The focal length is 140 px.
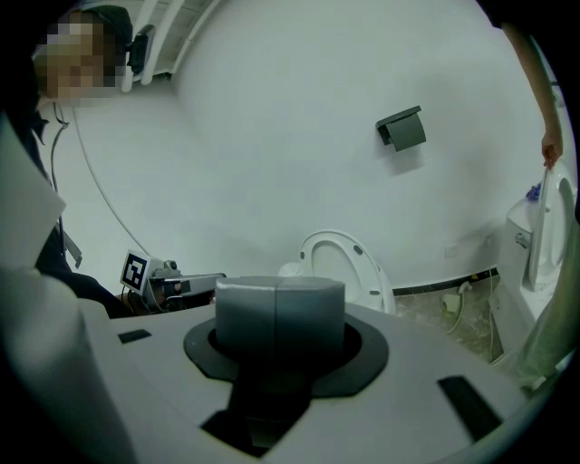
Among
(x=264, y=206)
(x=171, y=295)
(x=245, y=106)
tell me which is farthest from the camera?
(x=264, y=206)

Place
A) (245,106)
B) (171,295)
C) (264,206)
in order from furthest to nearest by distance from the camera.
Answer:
(264,206), (245,106), (171,295)

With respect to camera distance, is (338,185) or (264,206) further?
(264,206)

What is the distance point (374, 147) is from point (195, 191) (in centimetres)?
110.6

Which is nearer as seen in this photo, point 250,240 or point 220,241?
point 220,241

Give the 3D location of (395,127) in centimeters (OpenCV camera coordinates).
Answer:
(46.8, -45.3, 43.0)

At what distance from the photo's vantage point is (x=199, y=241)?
796 mm

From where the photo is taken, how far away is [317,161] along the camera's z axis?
75.6 centimetres

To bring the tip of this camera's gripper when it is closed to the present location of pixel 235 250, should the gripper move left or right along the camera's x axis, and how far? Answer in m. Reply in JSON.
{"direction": "left", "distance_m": 0.387}

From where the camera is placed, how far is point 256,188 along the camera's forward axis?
1.028m

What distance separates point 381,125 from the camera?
0.475m

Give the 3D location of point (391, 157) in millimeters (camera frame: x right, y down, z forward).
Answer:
(506, -360, 540)

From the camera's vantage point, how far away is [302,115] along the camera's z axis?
662 millimetres

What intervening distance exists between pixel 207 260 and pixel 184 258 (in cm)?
14.6

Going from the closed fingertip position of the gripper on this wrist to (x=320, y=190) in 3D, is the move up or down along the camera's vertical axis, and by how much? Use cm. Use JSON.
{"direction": "up", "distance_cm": 29.7}

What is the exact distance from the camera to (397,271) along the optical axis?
75.7 centimetres

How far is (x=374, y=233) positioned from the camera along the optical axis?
0.754m

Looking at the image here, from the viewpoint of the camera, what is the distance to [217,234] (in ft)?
2.882

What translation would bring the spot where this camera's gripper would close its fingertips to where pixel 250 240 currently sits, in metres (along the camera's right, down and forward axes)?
(-0.299, 0.033, 0.927)

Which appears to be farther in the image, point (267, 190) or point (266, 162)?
point (267, 190)

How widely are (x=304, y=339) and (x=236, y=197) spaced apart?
108.0 cm

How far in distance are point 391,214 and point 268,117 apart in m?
0.929

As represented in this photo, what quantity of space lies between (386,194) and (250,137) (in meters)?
0.924

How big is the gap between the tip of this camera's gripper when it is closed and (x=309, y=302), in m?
0.050

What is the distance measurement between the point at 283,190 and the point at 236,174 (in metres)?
0.397

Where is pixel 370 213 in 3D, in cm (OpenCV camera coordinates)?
(46.4, -9.3, 72.3)

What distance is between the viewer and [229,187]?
963 millimetres
